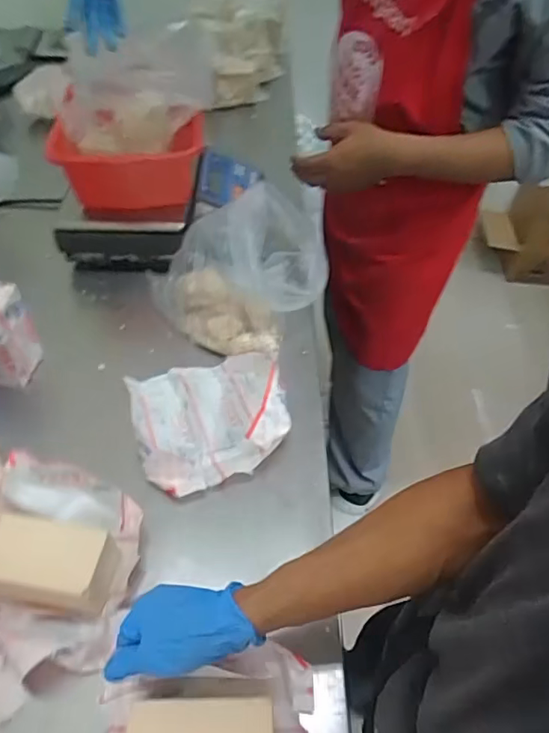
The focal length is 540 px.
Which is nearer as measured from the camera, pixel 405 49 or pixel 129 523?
pixel 129 523

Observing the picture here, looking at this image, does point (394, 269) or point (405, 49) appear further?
point (394, 269)

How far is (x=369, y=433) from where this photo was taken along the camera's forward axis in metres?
1.288

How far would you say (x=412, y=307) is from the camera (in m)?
1.105

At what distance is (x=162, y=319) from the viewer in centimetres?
80.9

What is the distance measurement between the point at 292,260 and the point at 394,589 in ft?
1.786

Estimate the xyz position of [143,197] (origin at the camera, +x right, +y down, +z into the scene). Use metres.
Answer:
(-0.194, -0.249, 0.813)

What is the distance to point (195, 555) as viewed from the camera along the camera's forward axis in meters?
0.575

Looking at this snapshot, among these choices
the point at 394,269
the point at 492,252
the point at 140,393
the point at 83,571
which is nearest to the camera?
the point at 83,571

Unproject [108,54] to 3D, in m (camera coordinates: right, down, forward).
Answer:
(-0.231, -0.431, 0.776)

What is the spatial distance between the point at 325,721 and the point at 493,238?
2.212 metres

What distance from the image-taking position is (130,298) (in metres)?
0.845

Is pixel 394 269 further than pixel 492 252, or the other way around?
pixel 492 252

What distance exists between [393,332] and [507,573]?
2.821ft

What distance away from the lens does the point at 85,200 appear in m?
0.800

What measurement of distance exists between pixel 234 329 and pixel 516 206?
1893 mm

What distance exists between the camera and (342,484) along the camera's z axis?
1328 mm

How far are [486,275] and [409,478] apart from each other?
3.220 ft

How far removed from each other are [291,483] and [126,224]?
474 mm

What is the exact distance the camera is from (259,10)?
137.2 centimetres

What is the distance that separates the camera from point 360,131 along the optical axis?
803mm

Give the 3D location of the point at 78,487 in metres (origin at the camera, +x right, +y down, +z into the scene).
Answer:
(-0.208, 0.128, 0.555)

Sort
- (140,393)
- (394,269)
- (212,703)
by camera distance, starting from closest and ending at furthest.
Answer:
(212,703), (140,393), (394,269)
